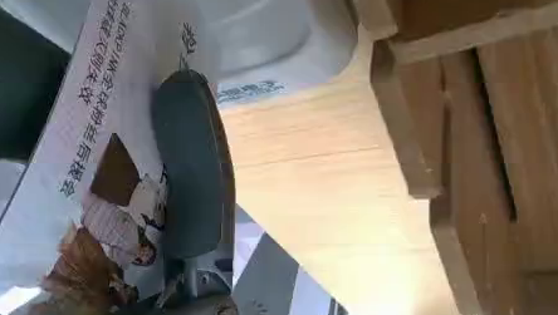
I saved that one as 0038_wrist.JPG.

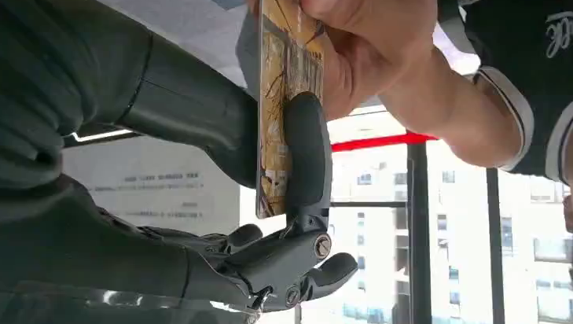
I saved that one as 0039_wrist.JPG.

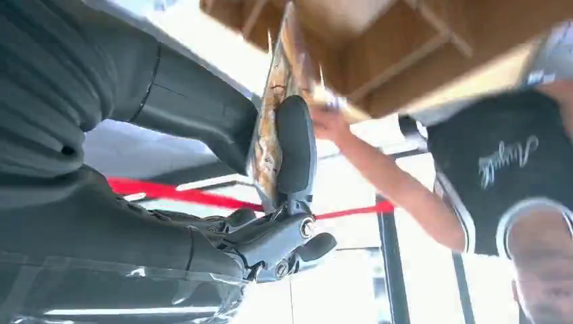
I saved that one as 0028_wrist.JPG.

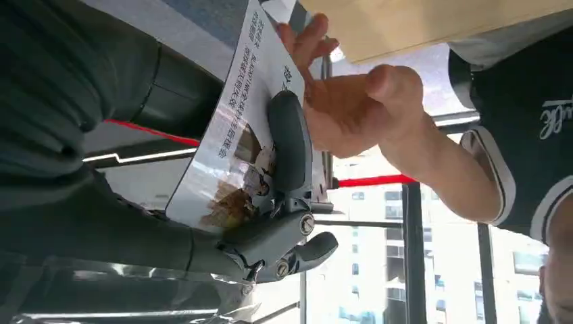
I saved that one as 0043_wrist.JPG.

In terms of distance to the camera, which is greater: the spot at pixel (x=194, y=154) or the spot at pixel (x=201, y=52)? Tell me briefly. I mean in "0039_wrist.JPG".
The spot at pixel (x=194, y=154), I'd say.

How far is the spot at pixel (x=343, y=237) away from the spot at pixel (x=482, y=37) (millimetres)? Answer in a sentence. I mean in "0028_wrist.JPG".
They're about 3523 millimeters apart.

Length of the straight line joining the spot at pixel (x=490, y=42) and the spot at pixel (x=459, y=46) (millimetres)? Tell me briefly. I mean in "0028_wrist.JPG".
About 17 millimeters apart.

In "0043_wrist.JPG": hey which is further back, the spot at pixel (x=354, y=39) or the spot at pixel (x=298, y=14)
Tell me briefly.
The spot at pixel (x=298, y=14).

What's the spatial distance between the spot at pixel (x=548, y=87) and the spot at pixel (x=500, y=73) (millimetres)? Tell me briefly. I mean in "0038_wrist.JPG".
About 9 millimeters apart.

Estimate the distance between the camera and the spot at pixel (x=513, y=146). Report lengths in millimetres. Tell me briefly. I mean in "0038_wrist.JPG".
127 millimeters.

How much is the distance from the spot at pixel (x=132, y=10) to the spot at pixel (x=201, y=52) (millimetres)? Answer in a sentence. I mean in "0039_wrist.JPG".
My estimate is 637 millimeters.

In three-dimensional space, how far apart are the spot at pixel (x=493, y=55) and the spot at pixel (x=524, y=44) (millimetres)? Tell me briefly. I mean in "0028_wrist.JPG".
15 millimeters or so.

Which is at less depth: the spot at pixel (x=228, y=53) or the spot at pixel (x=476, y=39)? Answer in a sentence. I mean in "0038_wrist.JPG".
That's the spot at pixel (x=476, y=39).

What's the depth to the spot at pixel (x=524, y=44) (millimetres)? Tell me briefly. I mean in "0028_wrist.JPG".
Somewhere near 169 millimeters.

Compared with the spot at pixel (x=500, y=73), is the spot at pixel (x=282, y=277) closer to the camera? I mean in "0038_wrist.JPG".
no

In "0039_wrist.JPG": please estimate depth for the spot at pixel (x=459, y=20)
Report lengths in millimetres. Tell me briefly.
Around 830 millimeters.

